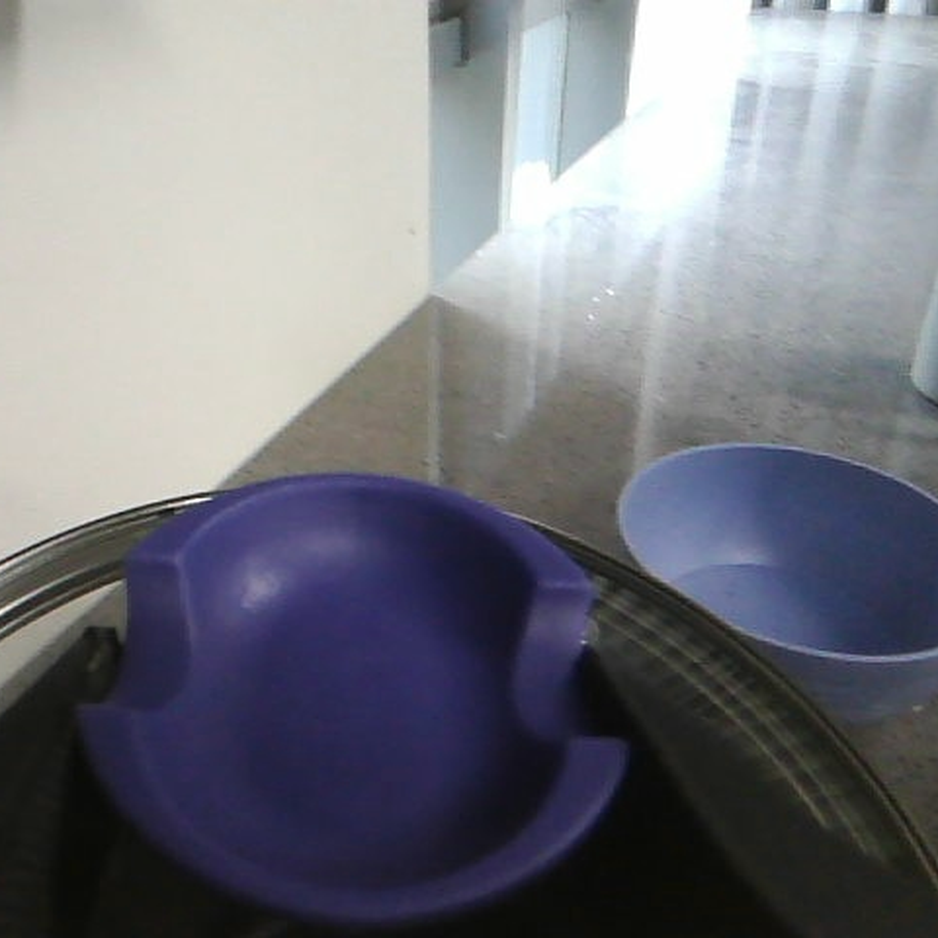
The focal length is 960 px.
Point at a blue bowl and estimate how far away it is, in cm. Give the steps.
Location: (342, 727)
Opposite edges: (130, 630), (621, 777)
Span in pixels = sqrt((621 - 130)^2 + (777 - 630)^2) = 513 px
Actual span ≈ 5.5 cm
Depth = focal length * actual span / span in pixels = 960 * 5.5 / 513 = 10.3 cm
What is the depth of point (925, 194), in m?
1.015
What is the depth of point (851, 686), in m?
0.363
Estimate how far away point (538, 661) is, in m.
0.111
